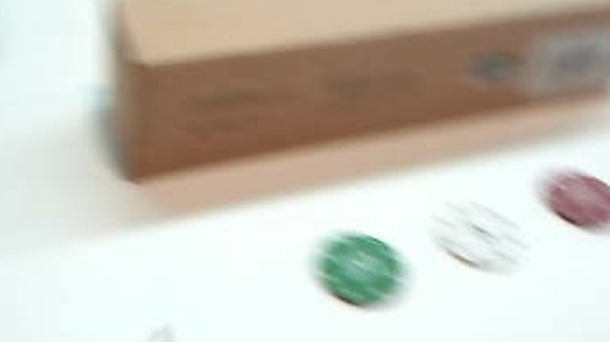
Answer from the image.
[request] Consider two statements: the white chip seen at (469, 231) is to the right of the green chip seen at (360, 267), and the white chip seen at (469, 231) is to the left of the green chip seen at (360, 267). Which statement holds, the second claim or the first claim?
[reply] the first claim
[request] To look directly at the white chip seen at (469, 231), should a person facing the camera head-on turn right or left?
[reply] left
